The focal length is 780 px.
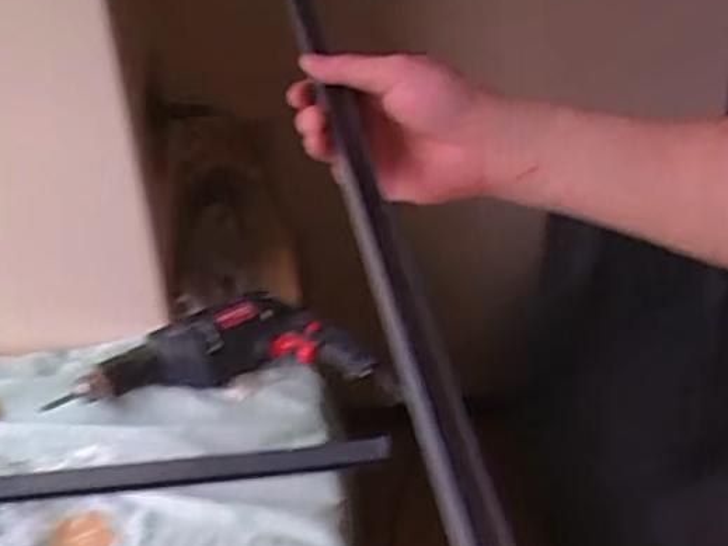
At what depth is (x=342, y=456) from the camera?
77.3 centimetres

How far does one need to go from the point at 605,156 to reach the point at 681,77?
1.054 meters

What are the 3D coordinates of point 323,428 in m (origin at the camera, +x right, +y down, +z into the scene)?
(-0.043, 0.162, 0.805)

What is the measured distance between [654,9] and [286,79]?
0.616 meters

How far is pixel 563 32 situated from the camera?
4.162 feet

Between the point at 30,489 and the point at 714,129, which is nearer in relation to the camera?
the point at 714,129

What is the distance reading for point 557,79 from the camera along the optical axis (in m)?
1.328

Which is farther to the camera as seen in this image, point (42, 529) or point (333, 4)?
point (333, 4)

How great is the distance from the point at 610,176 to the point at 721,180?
5.8 centimetres

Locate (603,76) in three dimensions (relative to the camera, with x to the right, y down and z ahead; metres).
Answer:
(0.390, -0.321, 1.344)

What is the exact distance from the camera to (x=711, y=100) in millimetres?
1468

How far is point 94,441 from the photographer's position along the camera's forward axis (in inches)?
30.33

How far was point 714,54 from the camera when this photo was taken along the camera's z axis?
4.608 feet

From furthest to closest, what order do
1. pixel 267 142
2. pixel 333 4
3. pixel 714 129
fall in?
pixel 267 142 → pixel 333 4 → pixel 714 129

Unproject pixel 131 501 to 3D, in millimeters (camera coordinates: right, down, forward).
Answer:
(-224, 220, 726)

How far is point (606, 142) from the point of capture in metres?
0.474

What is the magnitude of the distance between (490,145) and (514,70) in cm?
85.0

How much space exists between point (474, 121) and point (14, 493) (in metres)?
0.564

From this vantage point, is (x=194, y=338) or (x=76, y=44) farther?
(x=194, y=338)

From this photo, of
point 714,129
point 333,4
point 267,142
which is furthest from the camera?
point 267,142

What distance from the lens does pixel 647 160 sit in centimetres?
47.4

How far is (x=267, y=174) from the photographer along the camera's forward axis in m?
1.313

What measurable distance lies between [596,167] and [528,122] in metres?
0.050
